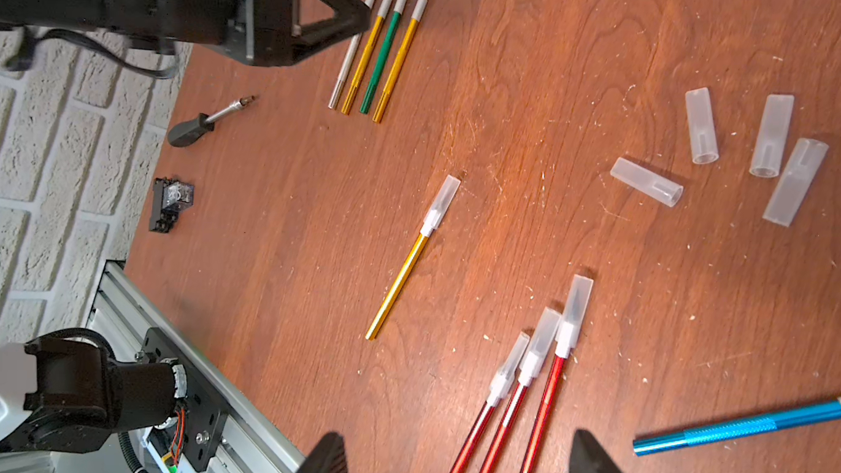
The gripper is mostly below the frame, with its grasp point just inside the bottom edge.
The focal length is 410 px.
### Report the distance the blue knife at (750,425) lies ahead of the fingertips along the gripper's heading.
76 millimeters

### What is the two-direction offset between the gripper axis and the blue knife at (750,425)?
140 millimeters to the right, then 83 millimeters down

